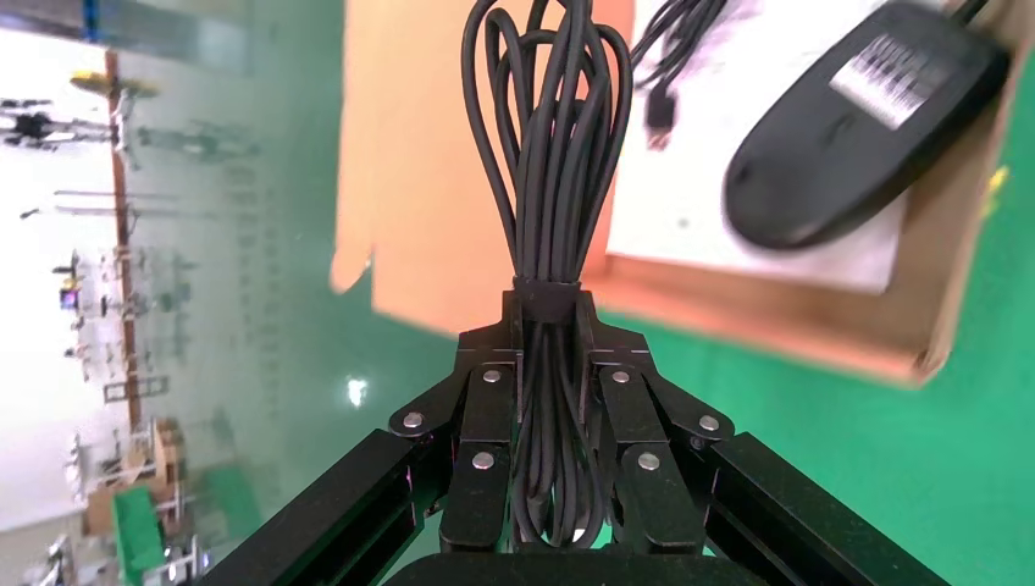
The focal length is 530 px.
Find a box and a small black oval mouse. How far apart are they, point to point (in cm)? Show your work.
Box: pixel (419, 216), depth ≈ 36.8 cm
Small black oval mouse: pixel (868, 119), depth ≈ 19.0 cm
Difference across the image ≈ 19.5 cm
Depth difference = 36.8 - 19.0 = 17.8 cm
Total distance = √(difference across the image² + depth difference²) = √(19.5² + 17.8²) = 26.4 cm
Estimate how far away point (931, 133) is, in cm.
17.7
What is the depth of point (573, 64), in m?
0.136
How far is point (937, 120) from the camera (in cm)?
17.6
